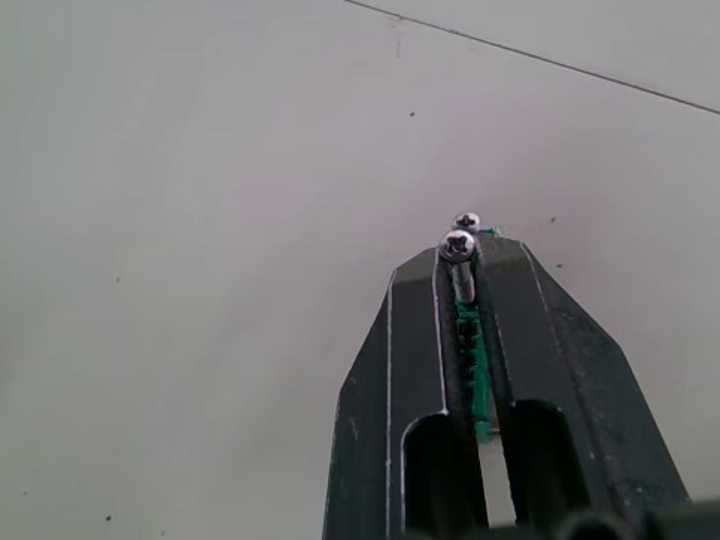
**Question:** I'd like to know the distance between the surface at (111, 308) and the small screw at (456, 246). Measure in centimetres. Use a full sentence.
**Answer:** The distance separating the surface at (111, 308) and the small screw at (456, 246) is roughly 8.4 cm.

**Question:** I'd like to know the distance between the surface at (430, 257) and the surface at (225, 498). Measure in centimetres. Use a full sentence.
**Answer:** The distance separating the surface at (430, 257) and the surface at (225, 498) is roughly 5.7 cm.

**Question:** I'd like to know the distance between the surface at (185, 534) and the surface at (418, 102). Measure in centimetres. Use a full sentence.
**Answer:** The distance separating the surface at (185, 534) and the surface at (418, 102) is roughly 11.1 cm.

